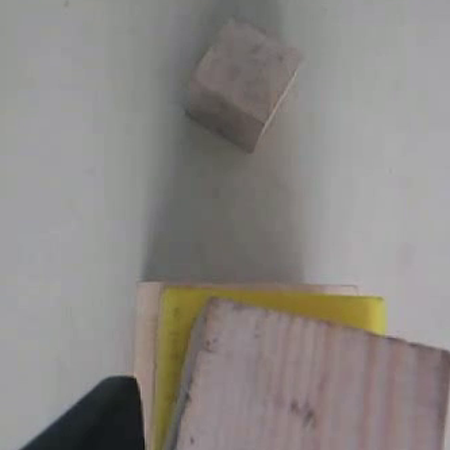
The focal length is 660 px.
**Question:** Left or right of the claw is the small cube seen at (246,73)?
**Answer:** Left for the small cube seen at (246,73).

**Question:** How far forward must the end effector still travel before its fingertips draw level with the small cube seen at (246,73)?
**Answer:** Approx. 21.1 centimeters.

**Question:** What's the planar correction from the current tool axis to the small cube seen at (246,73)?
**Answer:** Move 2.2 centimeters left and 3.8 centimeters up.

